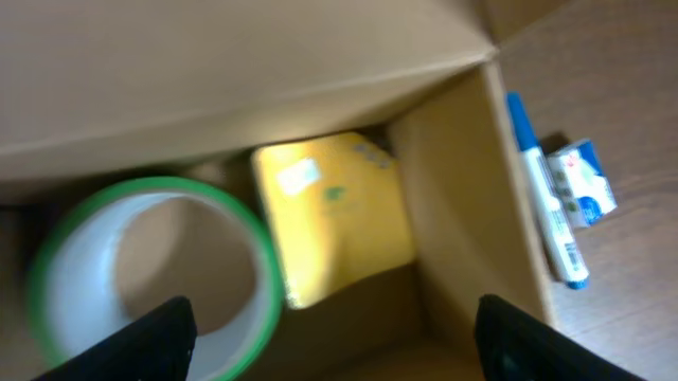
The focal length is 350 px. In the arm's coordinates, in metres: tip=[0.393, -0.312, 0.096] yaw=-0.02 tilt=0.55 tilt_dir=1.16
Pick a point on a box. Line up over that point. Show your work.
Box: pixel (583, 184)
Where the gripper would land: (301, 265)
Error right in the image ≈ 0.186 m
Error up in the image ≈ 0.046 m
Image right, in the arm's axes = (cos(yaw), sin(yaw)) = (cos(-0.02), sin(-0.02)) = (1.000, -0.020)
Image up, in the arm's axes = (-sin(yaw), cos(yaw)) = (0.020, 1.000)
Move = error right · image right + error up · image up = 0.186 · (1.000, -0.020) + 0.046 · (0.020, 1.000) = (0.187, 0.042) m
Target = tip + move = (0.393, -0.312) + (0.187, 0.042) = (0.580, -0.270) m
Length of the move = √(0.187² + 0.042²) = 0.192 m
Lined up already (within 0.02 m)? 0.192 ≥ 0.02, so no
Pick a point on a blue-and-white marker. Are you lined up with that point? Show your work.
Blue-and-white marker: pixel (561, 245)
Where the gripper would land: (301, 265)
Error right in the image ≈ 0.172 m
Error up in the image ≈ 0.006 m
Image right, in the arm's axes = (cos(yaw), sin(yaw)) = (cos(-0.02), sin(-0.02)) = (1.000, -0.020)
Image up, in the arm's axes = (-sin(yaw), cos(yaw)) = (0.020, 1.000)
Move = error right · image right + error up · image up = 0.172 · (1.000, -0.020) + 0.006 · (0.020, 1.000) = (0.172, 0.003) m
Target = tip + move = (0.393, -0.312) + (0.172, 0.003) = (0.565, -0.309) m
Length of the move = √(0.172² + 0.003²) = 0.172 m
Lined up (within 0.02 m)? 0.172 ≥ 0.02, so no
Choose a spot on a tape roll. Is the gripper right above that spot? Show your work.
Tape roll: pixel (76, 307)
Where the gripper would land: (301, 265)
Error right in the image ≈ -0.096 m
Error up in the image ≈ -0.014 m
Image right, in the arm's axes = (cos(yaw), sin(yaw)) = (cos(-0.02), sin(-0.02)) = (1.000, -0.020)
Image up, in the arm's axes = (-sin(yaw), cos(yaw)) = (0.020, 1.000)
Move = error right · image right + error up · image up = -0.096 · (1.000, -0.020) + (-0.014) · (0.020, 1.000) = (-0.096, -0.012) m
Target = tip + move = (0.393, -0.312) + (-0.096, -0.012) = (0.297, -0.324) m
Length of the move = √((-0.096)² + (-0.012)²) = 0.097 m
Lined up (within 0.02 m)? 0.097 ≥ 0.02, so no
